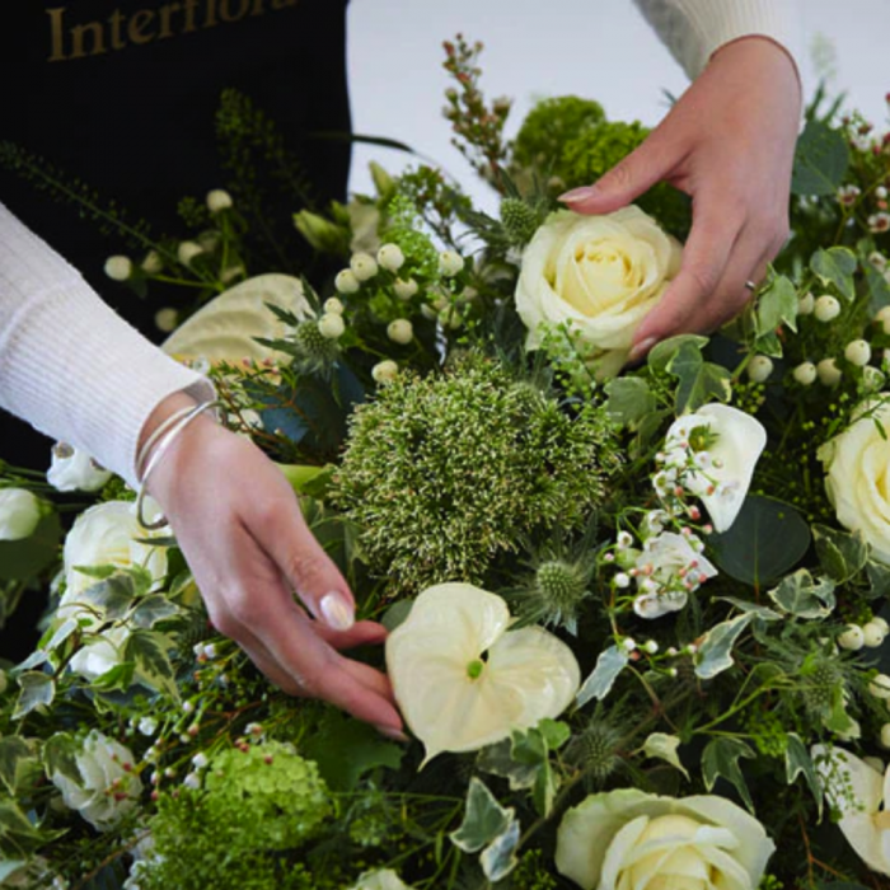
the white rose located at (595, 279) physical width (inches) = 3
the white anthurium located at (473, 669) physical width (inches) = 3
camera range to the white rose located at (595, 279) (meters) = 0.81
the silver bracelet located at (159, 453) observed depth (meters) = 0.74
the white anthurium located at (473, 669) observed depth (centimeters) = 73
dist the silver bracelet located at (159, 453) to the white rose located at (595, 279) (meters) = 0.22
